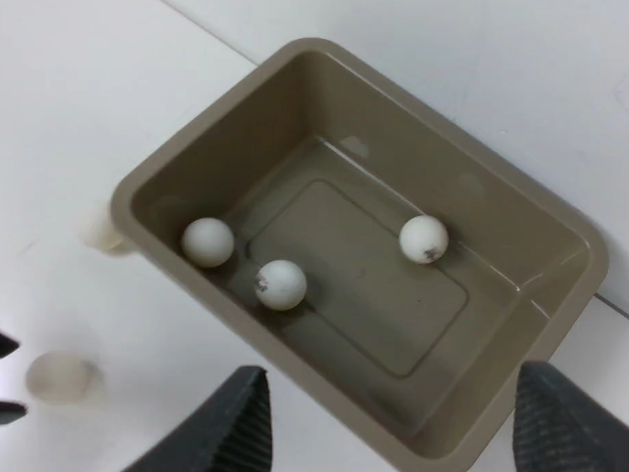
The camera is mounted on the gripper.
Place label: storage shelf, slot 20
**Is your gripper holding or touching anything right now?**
No, my gripper isn't holding or touching anything.

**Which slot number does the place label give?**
Slot 20

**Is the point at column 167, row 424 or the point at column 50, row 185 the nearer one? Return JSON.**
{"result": "point at column 167, row 424"}

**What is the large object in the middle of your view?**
A brownish-olive rectangular bin

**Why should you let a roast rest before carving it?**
Resting lets the juices settle back into the meat so it stays moist when cut.

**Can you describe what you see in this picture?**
An open olive-brown bin with three white balls inside sits on a white surface, with two more pale, round objects outside it on the left and dark gripper parts at the bottom edge.

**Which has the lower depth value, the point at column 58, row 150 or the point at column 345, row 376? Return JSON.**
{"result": "point at column 345, row 376"}

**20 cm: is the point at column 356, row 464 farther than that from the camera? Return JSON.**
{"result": true}

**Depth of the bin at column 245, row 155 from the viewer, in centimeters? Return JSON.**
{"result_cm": 52.0}

